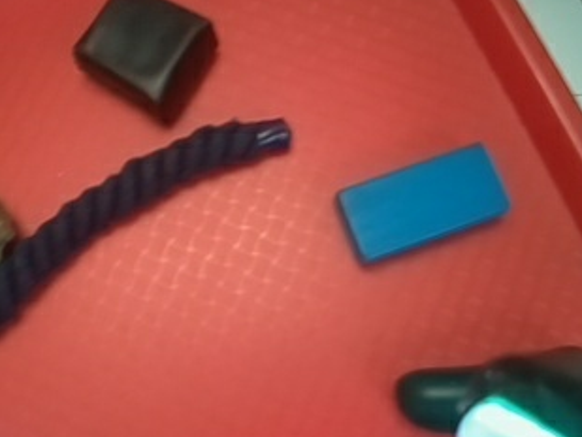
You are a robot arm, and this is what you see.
The spot at pixel 330,415 and the spot at pixel 360,4: how much farther off is the second one? Answer in centimeters. Roughly is fine. Number only. Answer: 4
Now find how far the spot at pixel 330,415 is from the spot at pixel 507,170. Answer in centimeters. Roughly is fine. Number only. Answer: 13
How far away from the viewer does the spot at pixel 119,360 sit? Answer in centimeters. Roughly is fine. Number only. Answer: 25
Straight-line distance, the spot at pixel 485,80 to the spot at pixel 268,355? Answer in centimeters. Roughly is fine. Number only. Answer: 15
Now find how far the spot at pixel 443,32 is from the spot at pixel 119,360. Answer in centimeters. Roughly is fine. Number only. Answer: 20
What's the depth to the spot at pixel 485,80? Answer in centimeters. Roughly is fine. Number only. Answer: 28
